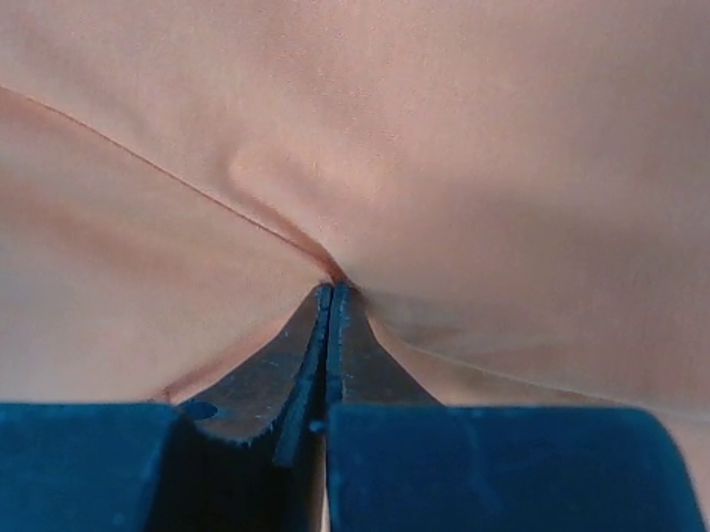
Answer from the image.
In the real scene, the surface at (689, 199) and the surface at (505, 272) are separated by 4 centimeters, point to point.
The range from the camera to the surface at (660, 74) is 12 centimeters.
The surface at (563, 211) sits 14 centimeters from the camera.
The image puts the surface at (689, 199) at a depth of 13 centimeters.
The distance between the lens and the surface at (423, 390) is 9 centimeters.
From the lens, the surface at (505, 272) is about 15 centimeters away.
